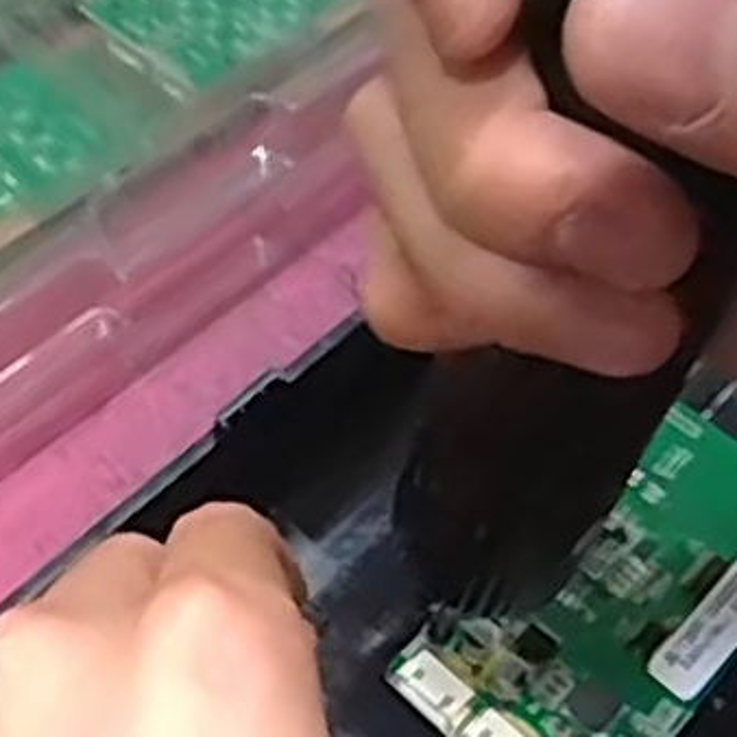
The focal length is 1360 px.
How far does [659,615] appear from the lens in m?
0.280

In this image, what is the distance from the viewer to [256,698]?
0.557ft

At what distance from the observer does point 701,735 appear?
0.885ft

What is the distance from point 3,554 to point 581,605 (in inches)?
4.70

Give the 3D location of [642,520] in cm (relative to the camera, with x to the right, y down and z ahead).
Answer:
(5.7, 3.2, 29.2)

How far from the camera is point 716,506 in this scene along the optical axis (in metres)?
0.295

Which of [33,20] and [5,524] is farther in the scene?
[33,20]

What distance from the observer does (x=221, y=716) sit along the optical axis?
167 mm

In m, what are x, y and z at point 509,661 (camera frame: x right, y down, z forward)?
(0.026, 0.055, 0.264)

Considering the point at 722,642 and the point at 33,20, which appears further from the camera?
the point at 33,20

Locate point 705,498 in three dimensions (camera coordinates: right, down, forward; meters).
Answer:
(0.071, 0.027, 0.296)

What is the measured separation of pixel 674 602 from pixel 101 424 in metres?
0.127

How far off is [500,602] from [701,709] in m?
0.043

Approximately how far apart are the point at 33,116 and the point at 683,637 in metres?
0.189

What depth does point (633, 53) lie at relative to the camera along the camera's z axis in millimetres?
119

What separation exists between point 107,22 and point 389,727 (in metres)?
0.190

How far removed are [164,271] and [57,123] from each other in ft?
0.171

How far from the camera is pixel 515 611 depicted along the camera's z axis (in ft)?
0.908

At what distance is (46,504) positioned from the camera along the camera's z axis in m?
0.290

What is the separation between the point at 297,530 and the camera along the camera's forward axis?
0.287m
